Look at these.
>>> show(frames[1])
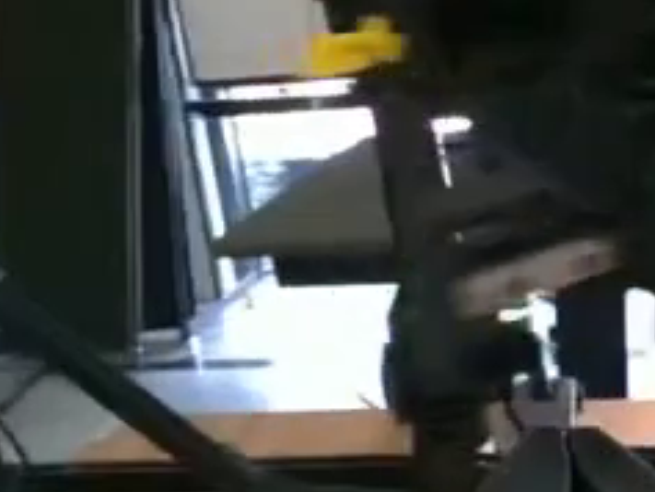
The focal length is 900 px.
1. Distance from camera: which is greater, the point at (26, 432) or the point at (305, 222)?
The point at (305, 222)
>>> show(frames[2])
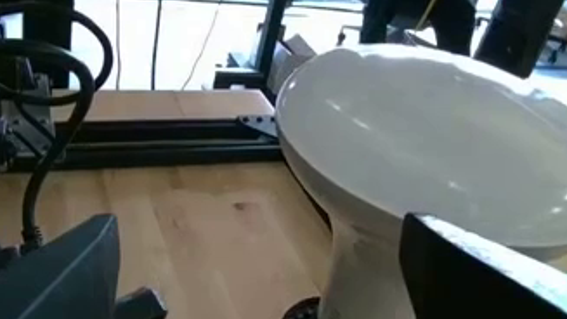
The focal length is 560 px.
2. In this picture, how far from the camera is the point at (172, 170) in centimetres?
64 centimeters
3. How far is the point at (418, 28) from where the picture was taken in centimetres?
269 centimeters
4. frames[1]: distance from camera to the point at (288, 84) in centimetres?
298 centimeters
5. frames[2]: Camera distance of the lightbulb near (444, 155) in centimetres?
16 centimeters
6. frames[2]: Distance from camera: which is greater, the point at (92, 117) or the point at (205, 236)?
The point at (92, 117)
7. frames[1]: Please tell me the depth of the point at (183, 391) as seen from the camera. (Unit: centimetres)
283 centimeters
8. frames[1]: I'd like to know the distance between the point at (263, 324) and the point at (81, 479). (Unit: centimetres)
256 centimeters
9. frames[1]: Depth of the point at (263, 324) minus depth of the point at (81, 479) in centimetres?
255 centimeters
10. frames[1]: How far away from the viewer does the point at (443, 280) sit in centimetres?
22 centimeters
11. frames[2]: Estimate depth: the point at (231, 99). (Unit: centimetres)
81 centimeters
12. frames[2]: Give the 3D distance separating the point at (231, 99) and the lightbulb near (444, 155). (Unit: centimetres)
66 centimeters
